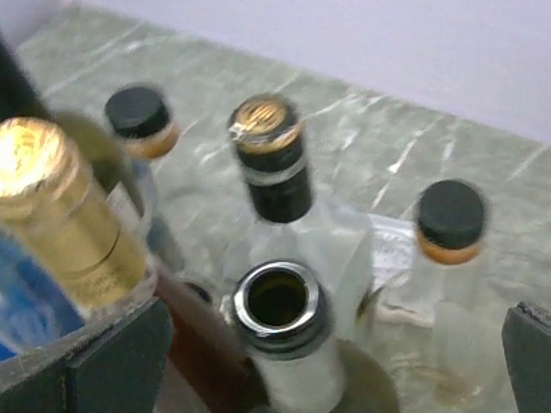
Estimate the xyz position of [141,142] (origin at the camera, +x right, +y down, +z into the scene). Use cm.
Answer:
(-6.1, -2.9, 28.3)

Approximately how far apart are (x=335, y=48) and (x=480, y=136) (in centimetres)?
18.2

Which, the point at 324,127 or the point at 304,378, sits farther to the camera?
the point at 324,127

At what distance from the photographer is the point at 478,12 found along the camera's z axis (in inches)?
19.78

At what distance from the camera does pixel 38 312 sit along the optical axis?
11.51 inches

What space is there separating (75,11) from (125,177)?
1.695 feet

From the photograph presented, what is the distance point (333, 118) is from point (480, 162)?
16.0 cm

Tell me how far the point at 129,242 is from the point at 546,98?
0.450 metres

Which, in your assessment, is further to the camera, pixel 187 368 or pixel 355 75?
pixel 355 75

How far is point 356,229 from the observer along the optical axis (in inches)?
11.64

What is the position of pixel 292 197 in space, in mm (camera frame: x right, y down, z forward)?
(8, -4, 247)

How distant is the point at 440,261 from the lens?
0.229 m

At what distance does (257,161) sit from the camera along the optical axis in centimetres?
23.1

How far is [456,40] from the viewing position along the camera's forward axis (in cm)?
53.4

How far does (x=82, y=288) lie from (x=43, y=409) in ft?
0.360

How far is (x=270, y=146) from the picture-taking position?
22.4 cm

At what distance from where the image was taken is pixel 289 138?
0.225 metres

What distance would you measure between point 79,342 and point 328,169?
18.55 inches

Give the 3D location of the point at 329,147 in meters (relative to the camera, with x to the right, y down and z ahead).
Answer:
(0.056, -0.059, 0.591)

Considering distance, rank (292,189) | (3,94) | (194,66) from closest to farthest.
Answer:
(292,189) < (3,94) < (194,66)

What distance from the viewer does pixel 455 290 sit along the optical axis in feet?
0.812

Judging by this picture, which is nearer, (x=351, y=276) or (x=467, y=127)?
(x=351, y=276)

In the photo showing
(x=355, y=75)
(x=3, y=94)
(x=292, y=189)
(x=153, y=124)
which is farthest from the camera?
(x=355, y=75)
